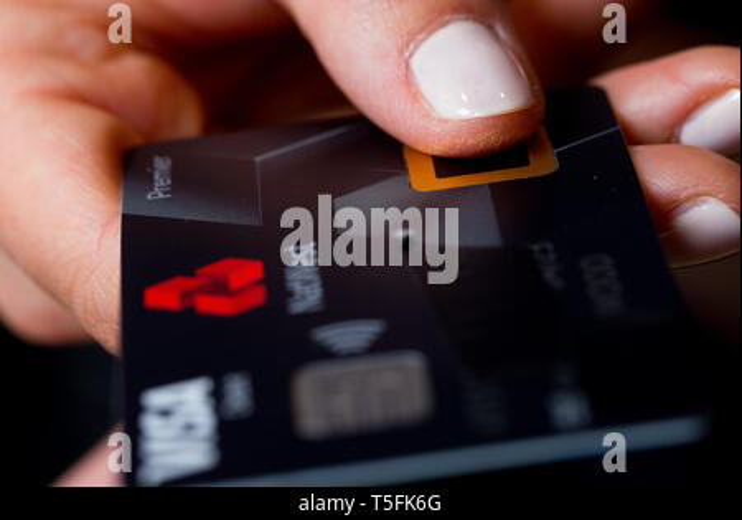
the spot at pixel <670, 215> z-depth (cm):
14.6
farther from lens, the spot at pixel <203, 175> or the credit card near <385, 326>:
spot at pixel <203, 175>
true distance the spot at pixel <203, 175> to the credit card near <385, 326> (cm):
3.6
point-to-point distance the spot at pixel <304, 174>–the spot at pixel <670, 215> (cm):
4.4
the spot at pixel <693, 93> camera distance (cm):
15.8
sensor-to-spot at pixel <304, 174> distance (cm):
14.0
